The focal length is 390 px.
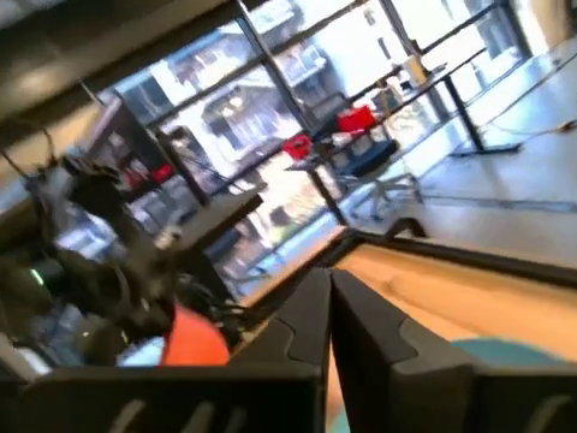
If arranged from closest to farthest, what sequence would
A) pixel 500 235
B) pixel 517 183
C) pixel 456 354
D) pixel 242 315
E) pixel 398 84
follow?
pixel 456 354
pixel 242 315
pixel 500 235
pixel 517 183
pixel 398 84

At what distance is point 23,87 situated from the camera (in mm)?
3116

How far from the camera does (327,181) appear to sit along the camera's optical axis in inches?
147.64

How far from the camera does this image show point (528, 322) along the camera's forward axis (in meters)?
0.420

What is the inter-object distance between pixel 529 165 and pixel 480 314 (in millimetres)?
2820

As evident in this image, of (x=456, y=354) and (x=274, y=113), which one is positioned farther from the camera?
(x=274, y=113)

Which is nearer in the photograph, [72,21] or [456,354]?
[456,354]

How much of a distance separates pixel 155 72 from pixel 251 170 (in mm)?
1234

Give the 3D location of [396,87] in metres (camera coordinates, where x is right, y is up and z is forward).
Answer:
(0.858, 1.030, 3.107)

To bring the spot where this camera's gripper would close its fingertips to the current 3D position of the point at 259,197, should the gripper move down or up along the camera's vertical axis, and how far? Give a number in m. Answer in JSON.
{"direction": "up", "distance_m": 0.086}

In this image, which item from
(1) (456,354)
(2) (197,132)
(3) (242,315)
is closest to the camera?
(1) (456,354)

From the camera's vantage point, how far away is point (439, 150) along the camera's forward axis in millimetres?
4040

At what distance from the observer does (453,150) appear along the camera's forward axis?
12.909 ft

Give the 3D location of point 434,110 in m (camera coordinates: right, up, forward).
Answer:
(1.560, 1.136, 4.154)

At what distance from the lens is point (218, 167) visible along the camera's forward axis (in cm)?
377.3

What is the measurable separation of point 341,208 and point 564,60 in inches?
115.32

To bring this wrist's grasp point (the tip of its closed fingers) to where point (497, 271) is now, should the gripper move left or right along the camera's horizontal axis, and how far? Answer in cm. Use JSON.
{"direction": "right", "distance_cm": 26.8}

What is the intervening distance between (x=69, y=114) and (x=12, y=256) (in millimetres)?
3437

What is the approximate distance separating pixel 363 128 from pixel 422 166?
54.38 inches

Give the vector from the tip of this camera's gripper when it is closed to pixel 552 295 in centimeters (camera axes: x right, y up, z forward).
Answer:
(28.6, -7.0, 32.5)

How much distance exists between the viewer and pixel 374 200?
3942 millimetres

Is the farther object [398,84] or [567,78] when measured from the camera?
[567,78]

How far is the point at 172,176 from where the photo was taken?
1.391m

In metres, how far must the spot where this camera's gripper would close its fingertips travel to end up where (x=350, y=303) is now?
0.026

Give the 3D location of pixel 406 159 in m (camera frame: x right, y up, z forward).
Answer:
(1.222, 0.589, 4.024)

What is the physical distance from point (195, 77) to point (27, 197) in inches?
139.27

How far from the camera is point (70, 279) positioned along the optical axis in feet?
1.381
